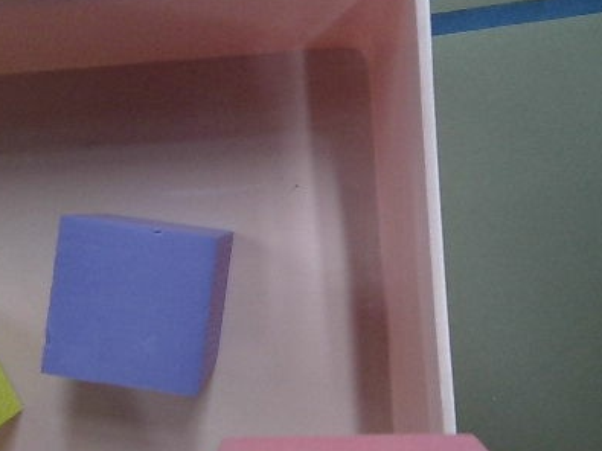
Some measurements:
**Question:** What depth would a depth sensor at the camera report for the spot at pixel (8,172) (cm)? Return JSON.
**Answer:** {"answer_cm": 32.5}

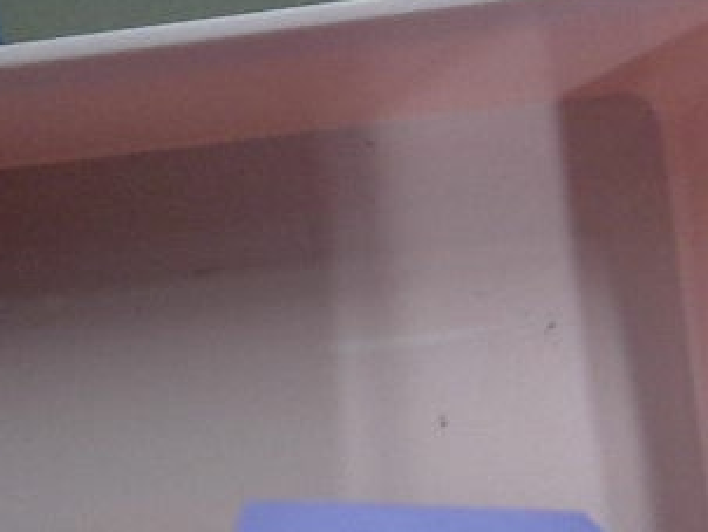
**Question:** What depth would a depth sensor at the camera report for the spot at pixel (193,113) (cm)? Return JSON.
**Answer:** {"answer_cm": 26.8}

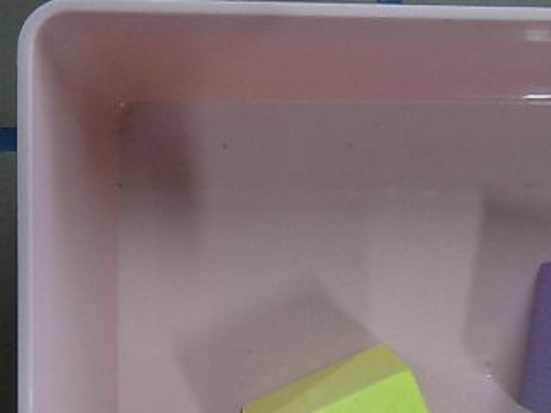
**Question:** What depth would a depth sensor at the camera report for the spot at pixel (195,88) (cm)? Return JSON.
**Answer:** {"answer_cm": 32.0}

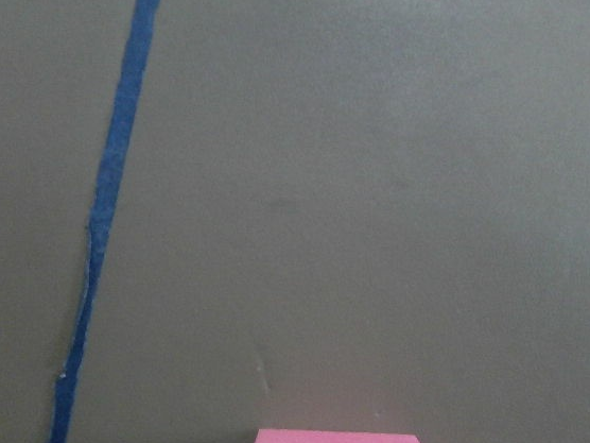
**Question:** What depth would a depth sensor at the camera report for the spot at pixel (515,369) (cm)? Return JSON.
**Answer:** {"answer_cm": 18.6}

